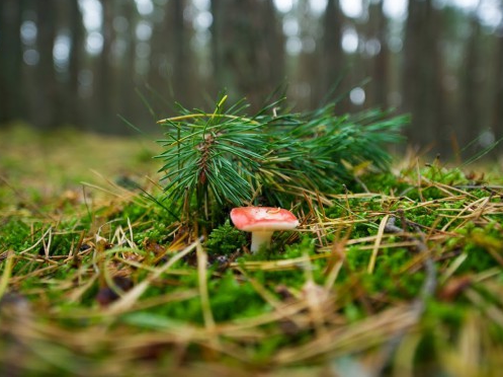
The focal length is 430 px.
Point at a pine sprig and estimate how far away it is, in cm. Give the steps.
Position in the image: (266, 153)
Edges: (161, 165), (400, 137)
Span in pixels = sqrt((400 - 161)^2 + (165 - 137)^2) = 241 px
Real span: about 16.6 cm
Depth = focal length * real span / span in pixels = 430 * 16.6 / 241 = 29.6 cm
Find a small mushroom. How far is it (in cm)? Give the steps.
Position in the image: (262, 222)
Edges: (233, 222), (299, 222)
Span in pixels = 299 - 233 = 66 px
Real span: about 3.6 cm
Depth = focal length * real span / span in pixels = 430 * 3.6 / 66 = 23.5 cm
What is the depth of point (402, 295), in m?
0.20
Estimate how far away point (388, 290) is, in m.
0.21
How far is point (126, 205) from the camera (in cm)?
35.1
